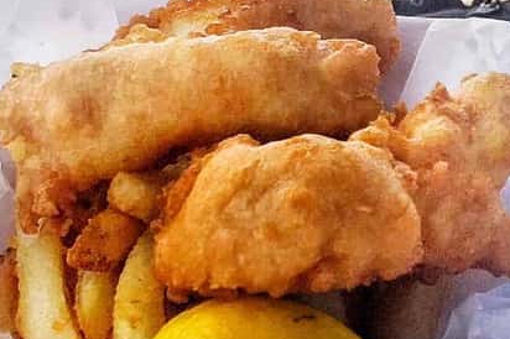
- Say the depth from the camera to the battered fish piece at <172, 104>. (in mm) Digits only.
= 473
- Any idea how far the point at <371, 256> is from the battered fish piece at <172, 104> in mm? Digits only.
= 77
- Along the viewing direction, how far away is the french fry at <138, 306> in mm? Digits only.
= 451
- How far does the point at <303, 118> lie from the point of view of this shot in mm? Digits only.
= 478
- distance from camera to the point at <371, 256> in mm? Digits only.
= 438
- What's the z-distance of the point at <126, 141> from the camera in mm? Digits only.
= 473
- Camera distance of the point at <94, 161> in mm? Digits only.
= 474
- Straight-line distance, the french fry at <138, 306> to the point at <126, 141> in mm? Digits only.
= 49
